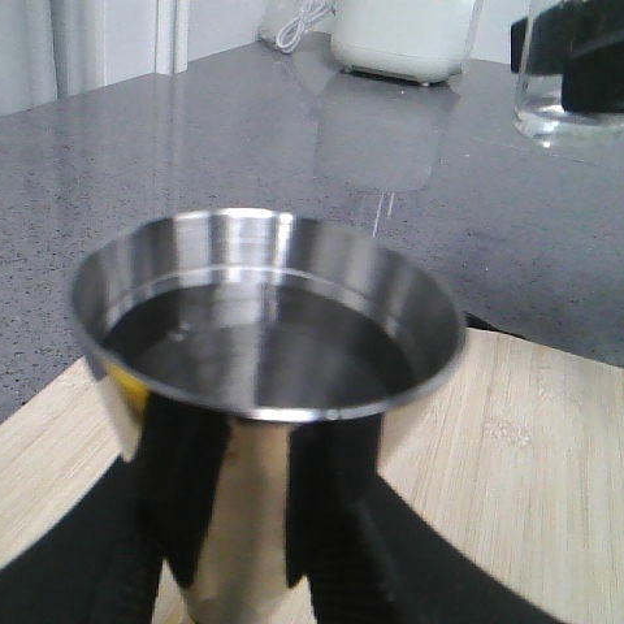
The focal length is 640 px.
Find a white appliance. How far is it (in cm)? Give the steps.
Position in the image: (410, 39)
Edges: (332, 42), (467, 42)
Size in the image = 467 - 332 = 135 px
True size: about 19.4 cm
Depth = focal length * true size / size in the image = 640 * 19.4 / 135 = 92.0 cm
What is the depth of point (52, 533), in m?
0.077
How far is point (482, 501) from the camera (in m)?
0.247
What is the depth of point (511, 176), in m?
0.649
